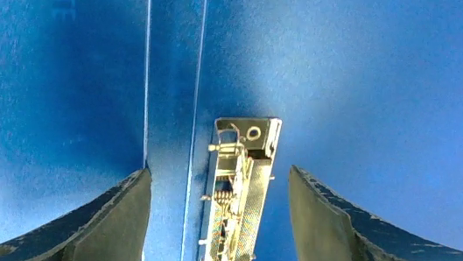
Operator: Which way is the single metal clip, left or right of the gripper jaws?
Robot: right
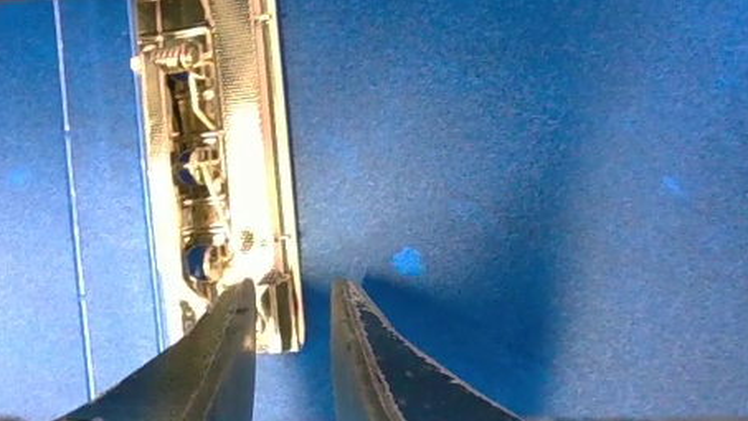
Operator: Which way is the shiny metal clip at (228, 109), left or right of the gripper jaws?
Robot: left
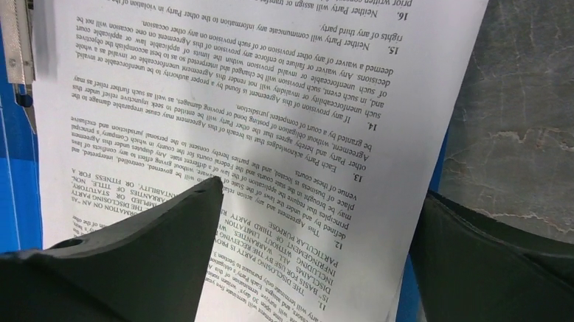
Operator: Which way is the files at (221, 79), left or right of the gripper jaws?
Robot: left
